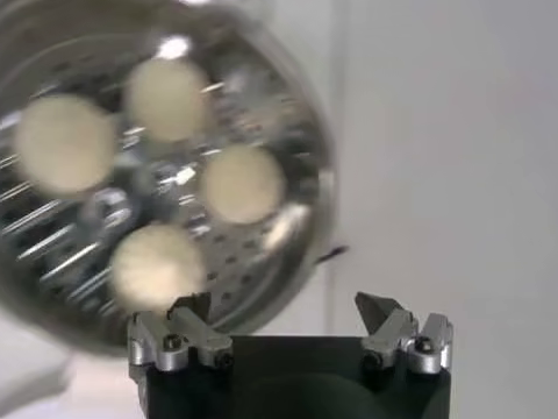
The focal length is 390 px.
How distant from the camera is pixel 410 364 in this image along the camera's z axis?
15.2 centimetres

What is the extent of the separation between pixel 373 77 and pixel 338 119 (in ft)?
0.34

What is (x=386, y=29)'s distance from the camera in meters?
0.65

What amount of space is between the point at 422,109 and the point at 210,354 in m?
0.61

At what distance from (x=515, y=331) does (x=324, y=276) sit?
36.9 centimetres

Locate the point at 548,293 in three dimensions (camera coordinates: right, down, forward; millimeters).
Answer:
(477, 149, 692)

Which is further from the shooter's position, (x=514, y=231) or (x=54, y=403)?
(x=514, y=231)

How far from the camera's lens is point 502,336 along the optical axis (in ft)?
2.09

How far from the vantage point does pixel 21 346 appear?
0.39 m

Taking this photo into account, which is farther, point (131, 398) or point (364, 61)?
point (364, 61)

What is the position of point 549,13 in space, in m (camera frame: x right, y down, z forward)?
(0.564, -0.409, 0.822)

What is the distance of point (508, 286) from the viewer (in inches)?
26.01

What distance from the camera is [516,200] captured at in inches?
27.58

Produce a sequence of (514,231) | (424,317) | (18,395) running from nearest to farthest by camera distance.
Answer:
(18,395) < (424,317) < (514,231)

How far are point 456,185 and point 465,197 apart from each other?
0.03 meters

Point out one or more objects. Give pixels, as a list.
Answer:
- steamer (21, 240)

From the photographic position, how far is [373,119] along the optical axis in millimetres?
609

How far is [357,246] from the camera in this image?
22.09 inches
